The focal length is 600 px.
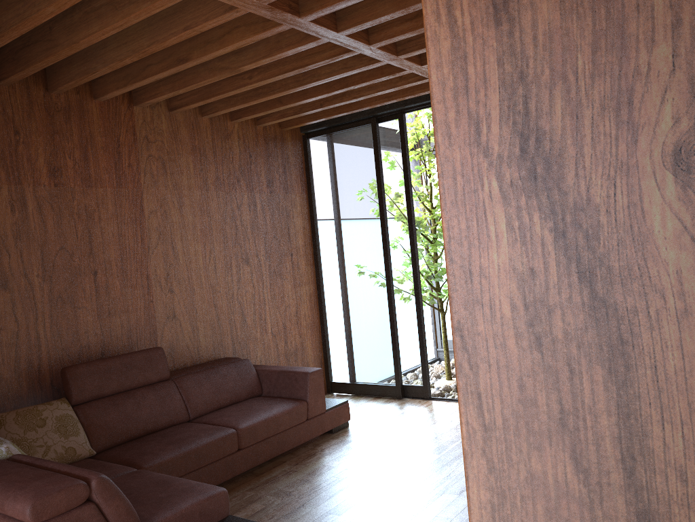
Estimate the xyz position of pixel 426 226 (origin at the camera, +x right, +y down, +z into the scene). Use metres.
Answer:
(0.64, -0.35, 5.61)

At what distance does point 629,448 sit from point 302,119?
15.8 ft

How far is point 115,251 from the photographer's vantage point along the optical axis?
3713 mm

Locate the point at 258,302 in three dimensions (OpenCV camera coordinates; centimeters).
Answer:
(-77, 29, 469)

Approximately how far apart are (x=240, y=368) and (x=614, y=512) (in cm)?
397

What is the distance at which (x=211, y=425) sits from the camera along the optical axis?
11.3ft

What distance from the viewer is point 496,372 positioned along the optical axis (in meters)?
0.29

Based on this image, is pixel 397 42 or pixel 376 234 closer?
pixel 397 42

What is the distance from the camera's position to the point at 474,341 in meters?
0.30

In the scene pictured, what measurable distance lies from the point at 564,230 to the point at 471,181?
50 mm

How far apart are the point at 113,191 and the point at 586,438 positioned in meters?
3.85

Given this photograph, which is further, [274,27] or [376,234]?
[376,234]

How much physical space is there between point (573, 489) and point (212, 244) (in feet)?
13.9

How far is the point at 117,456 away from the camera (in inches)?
120

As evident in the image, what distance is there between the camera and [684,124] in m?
0.24

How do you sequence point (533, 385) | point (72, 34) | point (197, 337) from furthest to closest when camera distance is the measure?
point (197, 337)
point (72, 34)
point (533, 385)

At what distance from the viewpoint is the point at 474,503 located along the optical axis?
30cm

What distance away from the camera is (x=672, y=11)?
238 millimetres

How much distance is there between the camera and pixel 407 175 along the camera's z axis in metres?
4.73

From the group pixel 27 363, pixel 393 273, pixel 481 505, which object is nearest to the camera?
pixel 481 505

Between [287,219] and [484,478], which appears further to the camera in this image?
[287,219]

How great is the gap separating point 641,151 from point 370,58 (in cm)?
344

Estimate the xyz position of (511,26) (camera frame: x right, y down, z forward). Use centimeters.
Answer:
(7, -11, 28)
